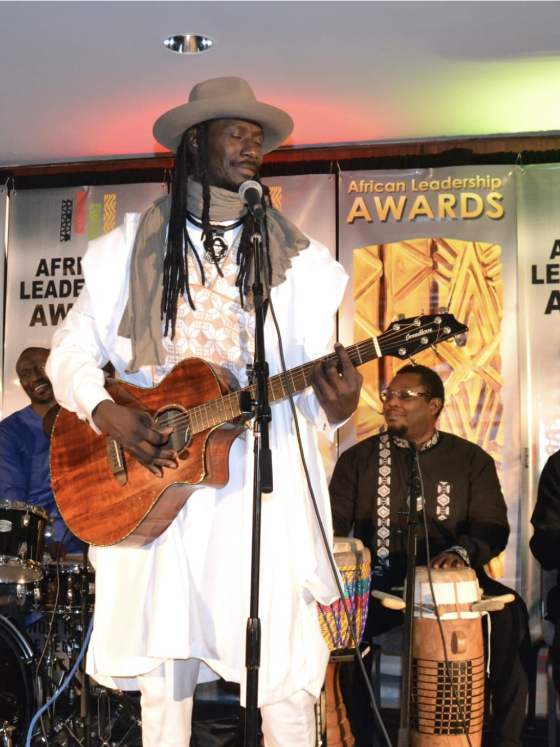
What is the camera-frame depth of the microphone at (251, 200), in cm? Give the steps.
Edges: (254, 179), (254, 215)
Actual span across the view ≈ 9.3 cm
Span in the image = 215 − 179 = 36 px
Focal length ≈ 980 px
Depth = focal length × actual span / span in the image = 980 × 9.3 / 36 = 253.2 cm
